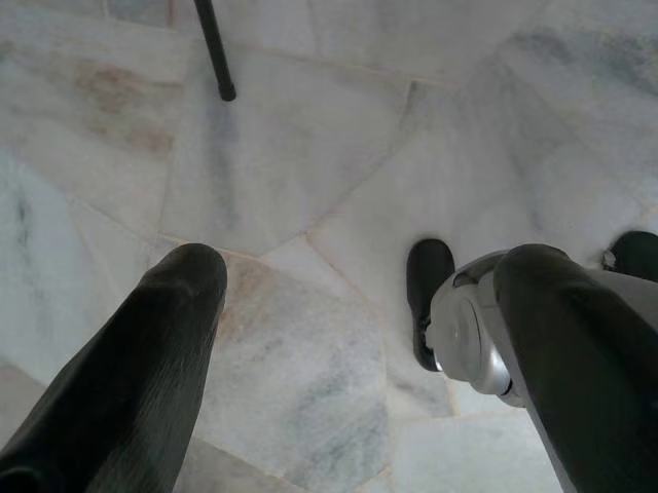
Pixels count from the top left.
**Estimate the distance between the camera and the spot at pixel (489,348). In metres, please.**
approx. 0.255 meters

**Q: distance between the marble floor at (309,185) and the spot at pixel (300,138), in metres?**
approx. 0.071 meters

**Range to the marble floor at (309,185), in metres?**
approx. 0.612 meters

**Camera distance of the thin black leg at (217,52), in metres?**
approx. 0.526 meters

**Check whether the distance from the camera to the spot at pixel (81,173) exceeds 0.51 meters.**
yes

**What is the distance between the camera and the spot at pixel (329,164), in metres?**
approx. 0.607 meters

